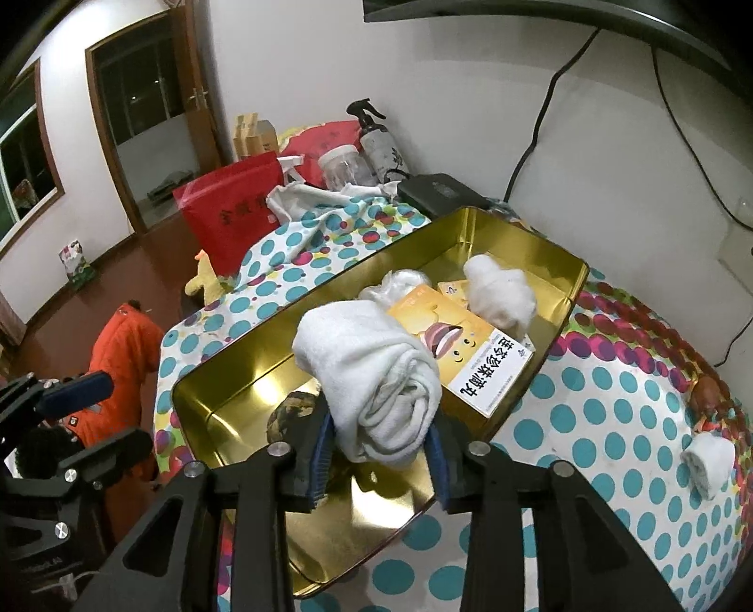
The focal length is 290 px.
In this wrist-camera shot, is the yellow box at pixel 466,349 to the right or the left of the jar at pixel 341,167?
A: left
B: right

B

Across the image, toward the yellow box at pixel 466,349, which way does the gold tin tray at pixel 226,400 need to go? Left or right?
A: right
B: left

A

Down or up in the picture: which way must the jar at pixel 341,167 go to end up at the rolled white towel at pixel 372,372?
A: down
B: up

A

